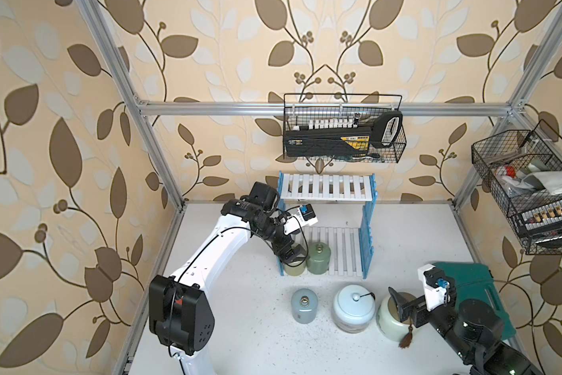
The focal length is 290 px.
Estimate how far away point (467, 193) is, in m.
1.20
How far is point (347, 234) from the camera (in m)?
1.10
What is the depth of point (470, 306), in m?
0.52
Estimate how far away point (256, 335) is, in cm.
88.6
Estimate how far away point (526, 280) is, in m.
0.90
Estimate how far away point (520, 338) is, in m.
0.92
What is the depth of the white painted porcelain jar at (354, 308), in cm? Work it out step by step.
Real span ≈ 13.5 cm
Edges: (354, 284), (354, 333)
Span in the image = 333 − 284 = 49 px
Distance = focal length × real span / span in the image = 290 × 13.5 / 49 = 79.9 cm
